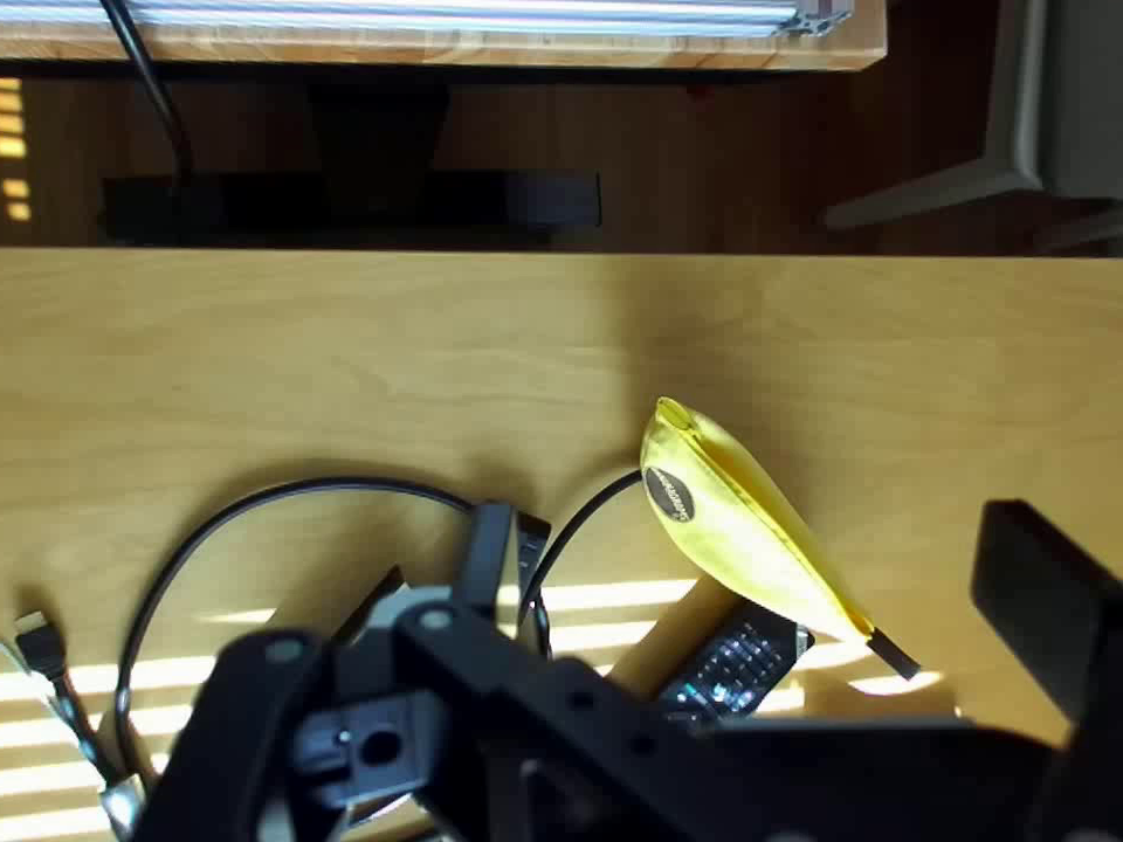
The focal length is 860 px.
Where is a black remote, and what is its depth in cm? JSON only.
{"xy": [752, 650], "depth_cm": 58.7}
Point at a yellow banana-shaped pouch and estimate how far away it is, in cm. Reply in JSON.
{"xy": [731, 522], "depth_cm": 54.1}
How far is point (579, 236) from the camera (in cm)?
142.2
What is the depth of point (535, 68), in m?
0.52
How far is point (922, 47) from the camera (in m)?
1.56
